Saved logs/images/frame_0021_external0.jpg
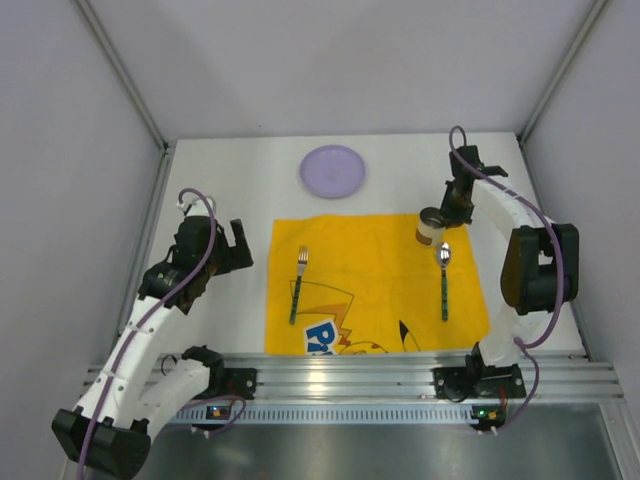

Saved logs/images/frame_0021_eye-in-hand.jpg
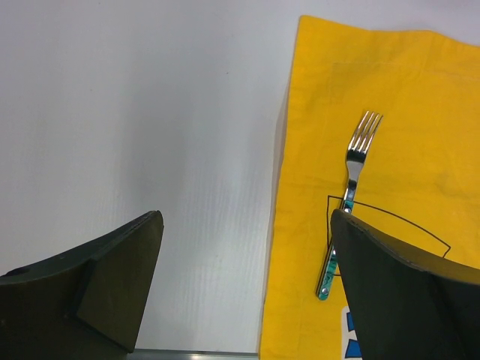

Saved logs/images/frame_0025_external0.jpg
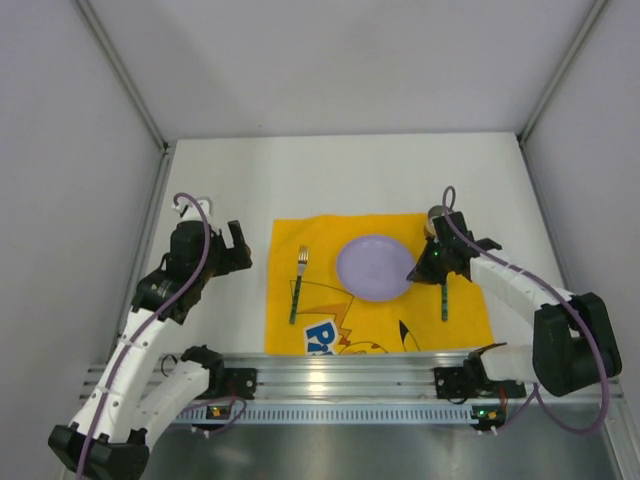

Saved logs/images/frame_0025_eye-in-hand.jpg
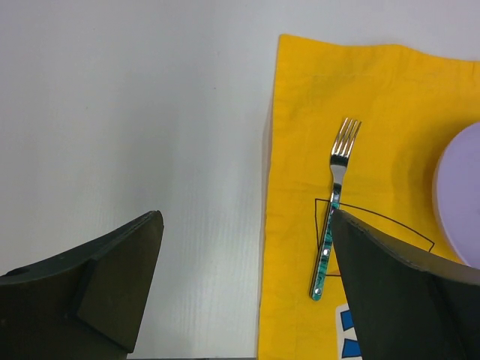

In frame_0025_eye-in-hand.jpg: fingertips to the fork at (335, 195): 224 mm.
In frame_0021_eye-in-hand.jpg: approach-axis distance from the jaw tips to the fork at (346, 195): 117 mm.
